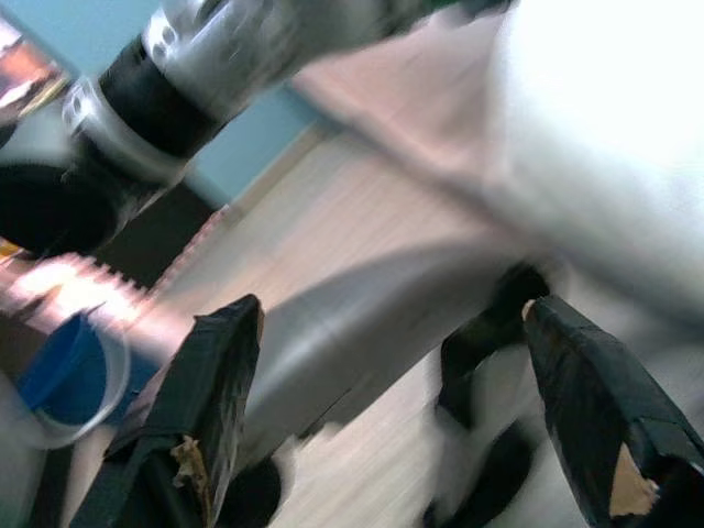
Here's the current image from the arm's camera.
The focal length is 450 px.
**Question:** how about the point at x=251, y=81, is it farther than 10 centimeters from the camera
**Answer:** Yes.

**Question:** What distance is there between the point at x=169, y=125 and the point at x=563, y=362, in centimeters? Leave out the unit.
**Answer:** 19.9

**Question:** What's the depth to the point at x=102, y=224, in centimeters? Leave out the unit.
**Answer:** 22.1

**Question:** Range to the point at x=563, y=362, in centimeters? Leave out the unit.
**Answer:** 8.8

**Question:** What's the depth of the point at x=169, y=125 in this frame, in centimeters? Leave out the unit.
**Answer:** 21.3

**Question:** What depth would a depth sensor at the camera report for the point at x=14, y=131, in centimeters? Leave out the unit.
**Answer:** 20.4

